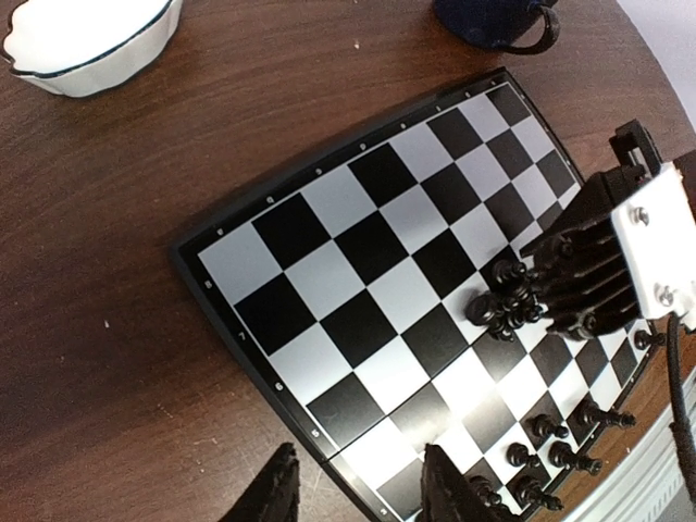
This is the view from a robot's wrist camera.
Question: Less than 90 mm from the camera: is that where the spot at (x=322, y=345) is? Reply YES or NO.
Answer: NO

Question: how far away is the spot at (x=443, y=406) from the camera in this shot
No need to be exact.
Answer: around 197 mm

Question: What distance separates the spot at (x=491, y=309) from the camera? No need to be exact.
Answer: around 191 mm

